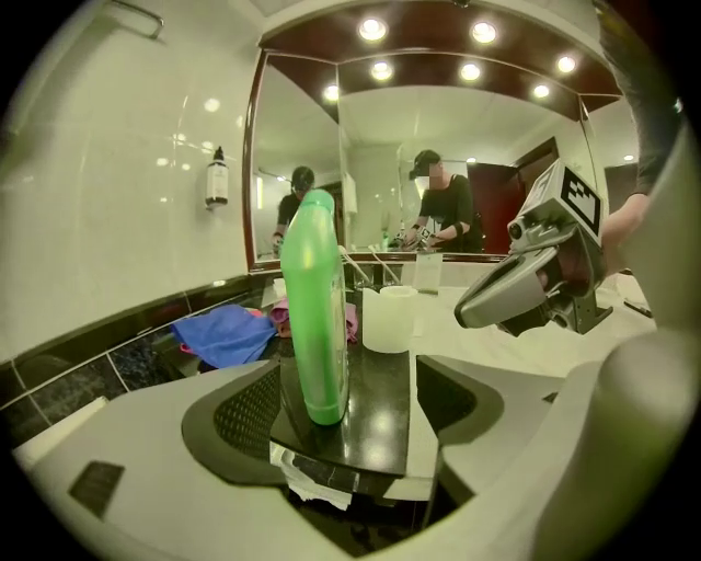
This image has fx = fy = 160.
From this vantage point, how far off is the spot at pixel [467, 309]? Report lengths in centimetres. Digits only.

12.6

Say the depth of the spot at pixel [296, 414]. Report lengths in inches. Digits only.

6.2

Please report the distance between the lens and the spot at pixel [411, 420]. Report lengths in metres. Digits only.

0.145

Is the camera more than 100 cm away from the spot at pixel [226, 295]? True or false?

False

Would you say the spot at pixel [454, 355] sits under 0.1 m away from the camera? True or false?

False

